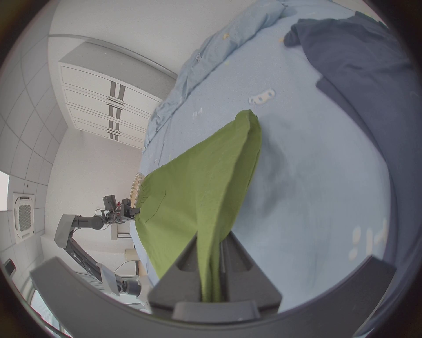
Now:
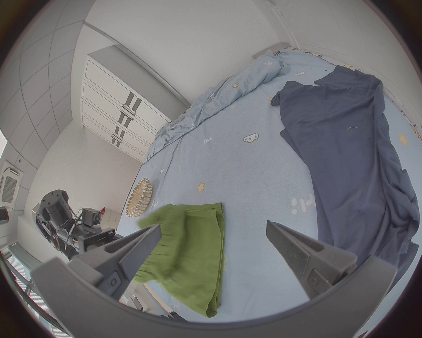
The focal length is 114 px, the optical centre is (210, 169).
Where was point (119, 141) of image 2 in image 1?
[117, 134]
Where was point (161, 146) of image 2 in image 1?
[154, 131]
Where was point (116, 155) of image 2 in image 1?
[118, 148]
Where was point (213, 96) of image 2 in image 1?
[200, 57]
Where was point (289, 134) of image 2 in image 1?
[335, 85]
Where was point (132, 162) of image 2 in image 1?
[135, 152]
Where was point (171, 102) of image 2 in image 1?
[160, 79]
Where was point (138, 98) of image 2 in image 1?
[121, 85]
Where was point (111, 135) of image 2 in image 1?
[107, 131]
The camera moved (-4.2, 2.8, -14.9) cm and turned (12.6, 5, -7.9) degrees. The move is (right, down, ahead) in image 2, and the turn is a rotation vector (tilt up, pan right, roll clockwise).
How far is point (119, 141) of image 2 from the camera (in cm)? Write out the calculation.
Match in image 1: (117, 134)
Lens distortion: too large to triangulate
Depth ≈ 188.8 cm
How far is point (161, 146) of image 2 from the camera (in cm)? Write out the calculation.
Match in image 1: (154, 131)
Lens distortion: too large to triangulate
Depth ≈ 101.8 cm
